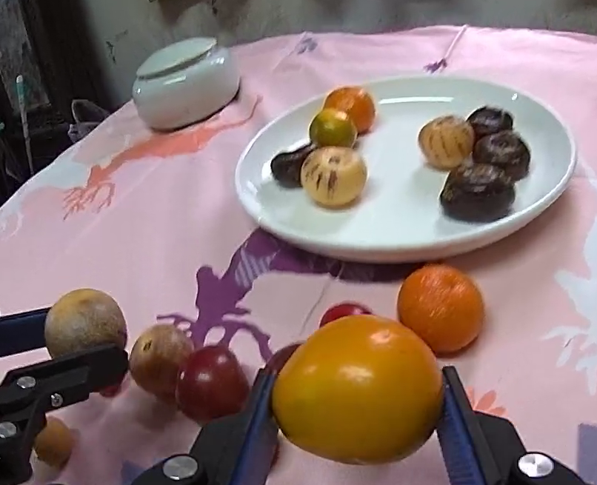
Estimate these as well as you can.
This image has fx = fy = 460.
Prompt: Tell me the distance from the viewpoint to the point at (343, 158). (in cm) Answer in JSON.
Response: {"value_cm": 31}

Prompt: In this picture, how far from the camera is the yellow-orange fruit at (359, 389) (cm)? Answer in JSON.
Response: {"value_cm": 9}

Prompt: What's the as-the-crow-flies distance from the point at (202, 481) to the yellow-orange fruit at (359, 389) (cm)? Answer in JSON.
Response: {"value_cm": 4}

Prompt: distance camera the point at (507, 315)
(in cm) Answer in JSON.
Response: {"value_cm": 22}

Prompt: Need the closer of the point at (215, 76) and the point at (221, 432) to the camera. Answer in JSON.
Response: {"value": "point at (221, 432)"}

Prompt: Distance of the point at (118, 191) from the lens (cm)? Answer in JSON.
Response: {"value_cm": 44}

